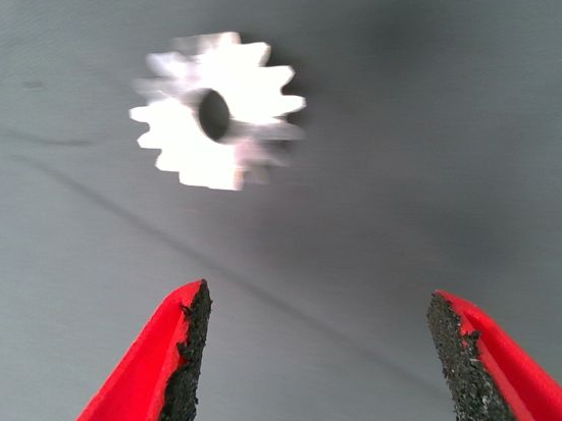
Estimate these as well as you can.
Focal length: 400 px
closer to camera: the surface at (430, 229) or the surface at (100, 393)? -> The surface at (100, 393) is nearer.
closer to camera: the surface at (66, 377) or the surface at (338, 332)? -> The surface at (338, 332) is nearer.
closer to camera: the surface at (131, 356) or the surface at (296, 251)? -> The surface at (131, 356) is nearer.
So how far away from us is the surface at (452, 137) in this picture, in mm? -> 124 mm.
